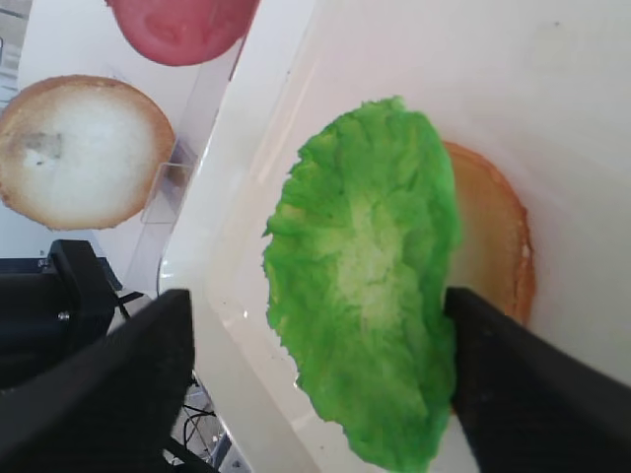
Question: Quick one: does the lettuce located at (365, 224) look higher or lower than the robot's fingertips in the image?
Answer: higher

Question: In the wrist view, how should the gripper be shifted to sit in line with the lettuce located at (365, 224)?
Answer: 14 mm to the right, 19 mm up

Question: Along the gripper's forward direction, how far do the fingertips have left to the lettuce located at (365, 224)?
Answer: 19 mm

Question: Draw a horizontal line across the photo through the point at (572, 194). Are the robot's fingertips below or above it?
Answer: below

